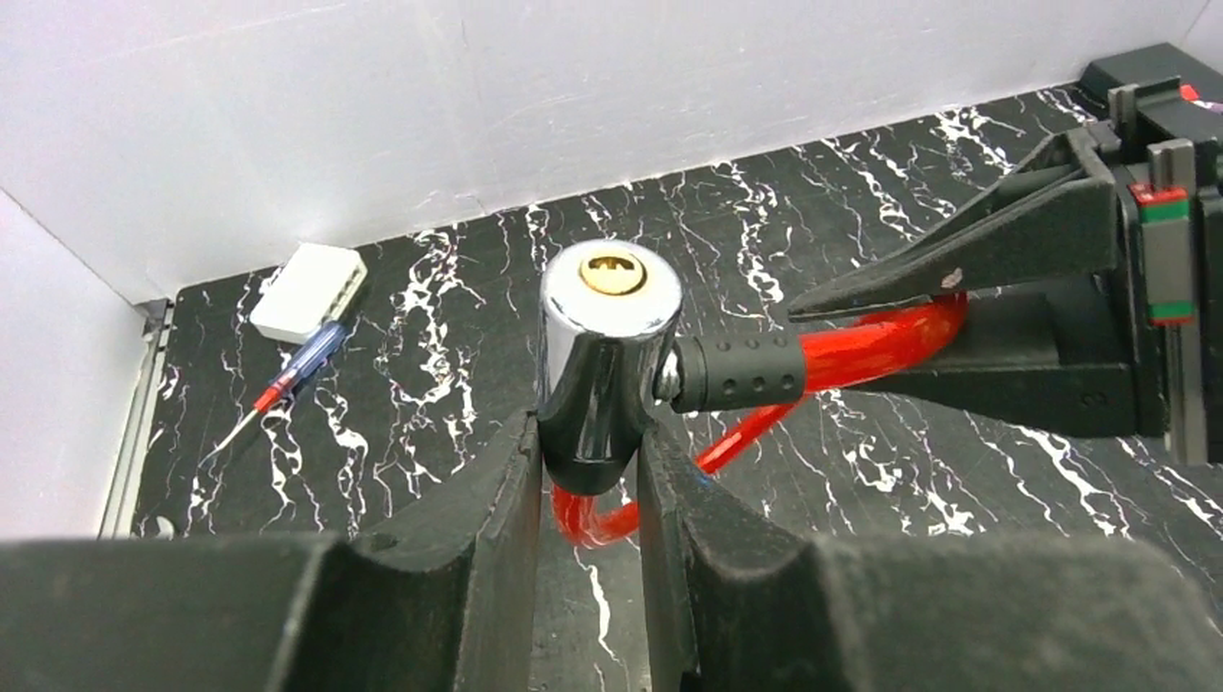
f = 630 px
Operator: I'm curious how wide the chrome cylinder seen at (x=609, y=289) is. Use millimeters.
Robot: ~22 mm
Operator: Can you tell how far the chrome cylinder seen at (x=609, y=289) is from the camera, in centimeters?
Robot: ~10.7 cm
